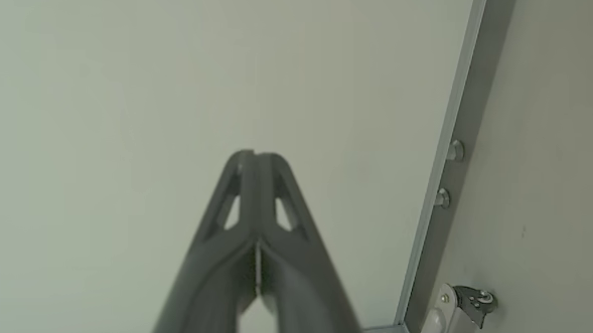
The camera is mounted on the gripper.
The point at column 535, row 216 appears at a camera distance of 27.8 inches.
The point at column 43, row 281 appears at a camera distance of 30.2 inches.
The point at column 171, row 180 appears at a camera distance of 29.2 inches.
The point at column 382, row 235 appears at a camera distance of 34.5 inches.
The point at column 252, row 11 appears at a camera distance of 24.8 inches.
